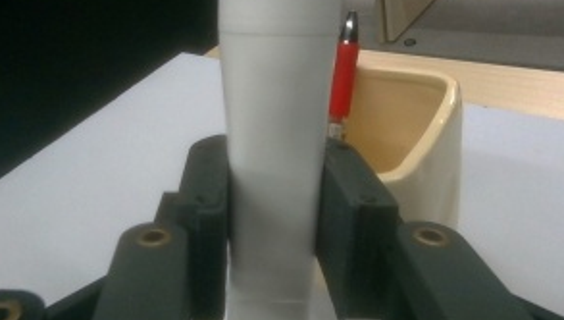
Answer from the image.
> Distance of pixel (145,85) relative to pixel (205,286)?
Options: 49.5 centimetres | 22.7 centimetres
49.5 centimetres
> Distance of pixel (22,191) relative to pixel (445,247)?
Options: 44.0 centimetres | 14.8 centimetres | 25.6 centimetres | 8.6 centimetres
44.0 centimetres
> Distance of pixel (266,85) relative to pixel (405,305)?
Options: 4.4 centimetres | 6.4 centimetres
4.4 centimetres
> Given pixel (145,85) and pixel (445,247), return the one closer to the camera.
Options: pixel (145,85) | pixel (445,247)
pixel (445,247)
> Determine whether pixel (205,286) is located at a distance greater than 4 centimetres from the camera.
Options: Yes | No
Yes
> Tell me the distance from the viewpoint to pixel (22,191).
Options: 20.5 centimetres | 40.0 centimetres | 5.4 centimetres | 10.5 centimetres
40.0 centimetres
